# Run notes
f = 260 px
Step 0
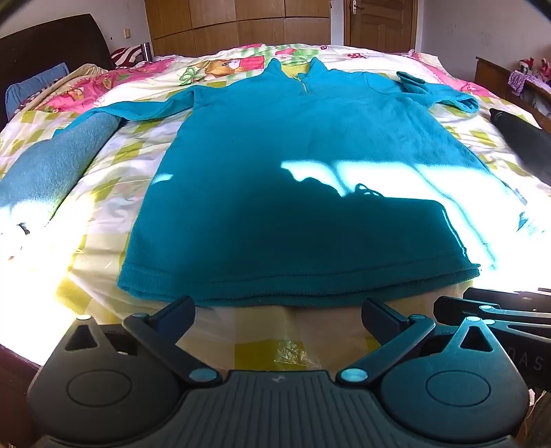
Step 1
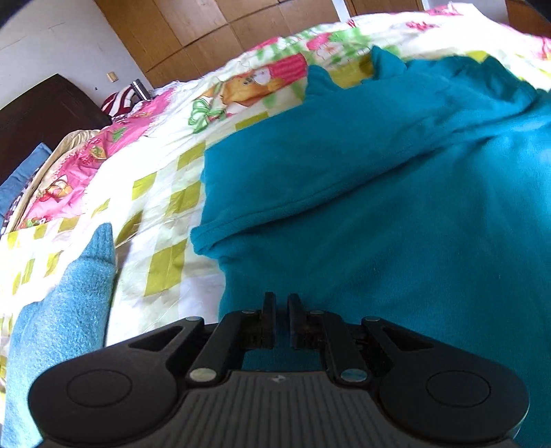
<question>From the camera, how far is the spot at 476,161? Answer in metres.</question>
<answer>around 0.161 meters</answer>
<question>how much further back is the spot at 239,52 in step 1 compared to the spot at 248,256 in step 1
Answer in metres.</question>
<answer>around 1.465 meters</answer>
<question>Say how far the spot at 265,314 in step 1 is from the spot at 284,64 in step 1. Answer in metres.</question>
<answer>around 0.498 meters</answer>
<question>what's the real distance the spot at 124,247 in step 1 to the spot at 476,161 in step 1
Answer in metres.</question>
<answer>around 0.416 meters</answer>
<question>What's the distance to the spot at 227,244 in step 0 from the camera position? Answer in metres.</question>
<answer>around 0.206 meters</answer>
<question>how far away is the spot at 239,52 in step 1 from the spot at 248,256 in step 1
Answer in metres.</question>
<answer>around 2.121 meters</answer>
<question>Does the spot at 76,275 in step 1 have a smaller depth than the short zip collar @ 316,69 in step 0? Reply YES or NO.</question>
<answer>YES</answer>
